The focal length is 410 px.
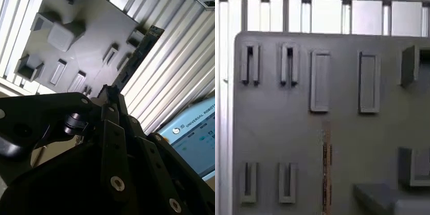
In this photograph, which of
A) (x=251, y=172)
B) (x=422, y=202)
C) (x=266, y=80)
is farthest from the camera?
(x=266, y=80)

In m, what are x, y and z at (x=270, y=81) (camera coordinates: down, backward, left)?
(-0.024, -0.386, 0.050)

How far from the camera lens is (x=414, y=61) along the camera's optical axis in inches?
14.49

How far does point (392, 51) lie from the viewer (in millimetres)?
402

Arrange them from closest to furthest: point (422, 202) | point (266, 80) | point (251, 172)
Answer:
1. point (422, 202)
2. point (251, 172)
3. point (266, 80)

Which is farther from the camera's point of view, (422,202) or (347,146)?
(347,146)

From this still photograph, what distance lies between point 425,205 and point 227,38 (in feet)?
0.792

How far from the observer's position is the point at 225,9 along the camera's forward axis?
1.299 feet

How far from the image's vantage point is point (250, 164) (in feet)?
1.224

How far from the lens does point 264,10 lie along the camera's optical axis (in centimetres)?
40.1

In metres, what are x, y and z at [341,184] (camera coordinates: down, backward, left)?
(0.075, -0.391, -0.018)

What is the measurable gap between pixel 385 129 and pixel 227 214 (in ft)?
0.571

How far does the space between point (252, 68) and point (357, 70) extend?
9.9 cm

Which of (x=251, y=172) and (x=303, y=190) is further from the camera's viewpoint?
(x=303, y=190)

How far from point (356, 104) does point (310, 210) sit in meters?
0.111

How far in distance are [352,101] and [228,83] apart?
0.120m

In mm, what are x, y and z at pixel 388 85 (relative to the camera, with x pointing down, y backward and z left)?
(-21, -401, -63)

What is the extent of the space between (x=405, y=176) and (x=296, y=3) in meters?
0.194

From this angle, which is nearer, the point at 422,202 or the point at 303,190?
the point at 422,202

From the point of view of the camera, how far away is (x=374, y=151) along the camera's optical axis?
0.397 m

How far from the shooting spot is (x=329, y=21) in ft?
1.327

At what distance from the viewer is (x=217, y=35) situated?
0.391 m

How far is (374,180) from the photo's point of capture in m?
0.396
